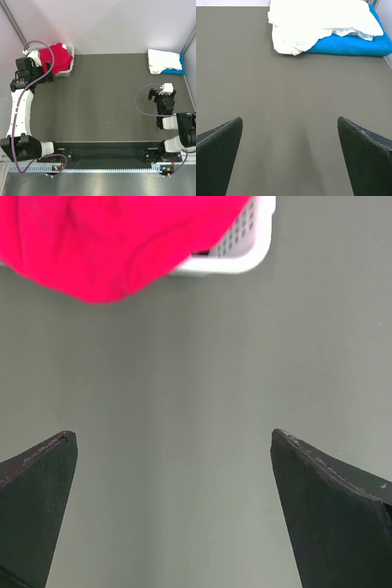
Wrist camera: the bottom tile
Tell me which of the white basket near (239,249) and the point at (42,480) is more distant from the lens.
the white basket near (239,249)
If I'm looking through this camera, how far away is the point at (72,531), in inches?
14.6 inches
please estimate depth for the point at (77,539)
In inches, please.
14.6 inches
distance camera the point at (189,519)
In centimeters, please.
39.2 centimeters
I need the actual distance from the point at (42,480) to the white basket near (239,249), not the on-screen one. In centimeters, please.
31.1 centimeters
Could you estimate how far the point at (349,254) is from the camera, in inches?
17.7 inches
